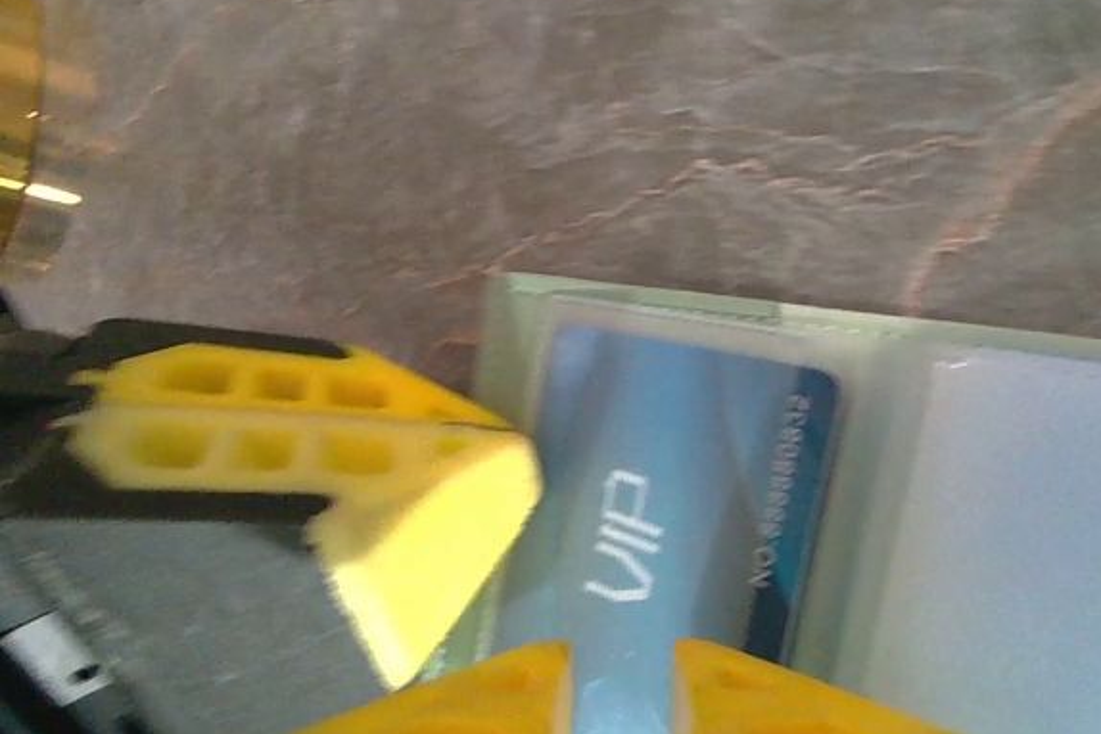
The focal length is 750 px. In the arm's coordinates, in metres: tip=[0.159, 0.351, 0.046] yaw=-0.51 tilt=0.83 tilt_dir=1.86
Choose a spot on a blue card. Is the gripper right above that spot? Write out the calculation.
Blue card: pixel (672, 529)
Spot straight below the gripper: (720, 641)
Error right in the picture ≈ -0.009 m
Error up in the picture ≈ 0.016 m
Picture right, in the arm's axes = (cos(yaw), sin(yaw)) = (cos(-0.51), sin(-0.51)) = (0.873, -0.488)
Picture up, in the arm's axes = (-sin(yaw), cos(yaw)) = (0.488, 0.873)
Move = error right × picture right + error up × picture up = -0.009 × (0.873, -0.488) + 0.016 × (0.488, 0.873) = (0.000, 0.018) m
Goal = tip + move = (0.159, 0.351) + (0.000, 0.018) = (0.159, 0.369) m
Distance to move = √(0.000² + 0.018²) = 0.018 m
Lined up (within 0.02 m)? 0.018 < 0.02, so yes
